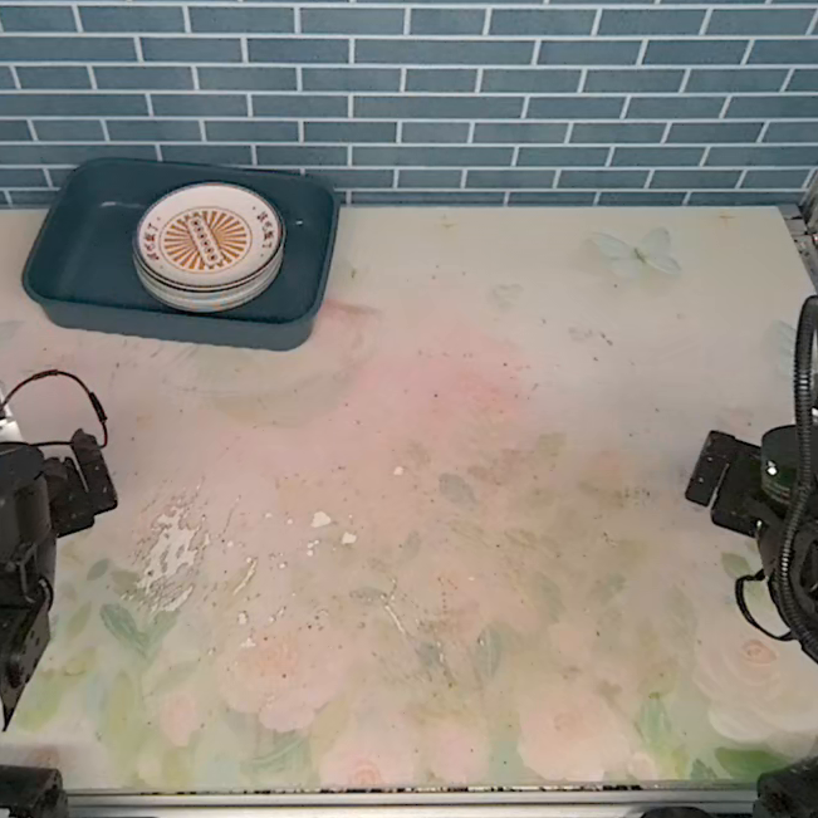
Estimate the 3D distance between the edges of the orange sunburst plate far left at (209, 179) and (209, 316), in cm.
20.1
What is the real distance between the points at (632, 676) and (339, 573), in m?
0.290
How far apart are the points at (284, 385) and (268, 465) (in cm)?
10.5
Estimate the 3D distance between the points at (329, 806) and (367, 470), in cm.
32.1
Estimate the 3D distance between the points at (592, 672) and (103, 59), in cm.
85.5
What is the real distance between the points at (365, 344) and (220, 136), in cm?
33.6
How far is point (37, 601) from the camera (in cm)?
63.0
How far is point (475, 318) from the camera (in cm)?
112.7
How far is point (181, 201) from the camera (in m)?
1.179
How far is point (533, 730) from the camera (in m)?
0.826
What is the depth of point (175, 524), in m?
0.959
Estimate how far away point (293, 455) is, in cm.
101.0
